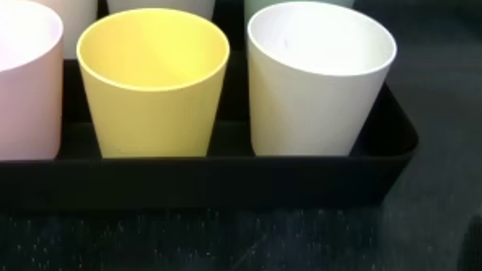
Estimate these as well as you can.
Suppose a half-photo thumbnail must exclude the white cup. Which half, left or right, should it show?
(A) right
(B) left
-> (B)
For a narrow frame that holds only half the photo, right or left, which half should go in so the white cup is excluded?
(A) right
(B) left
-> (B)
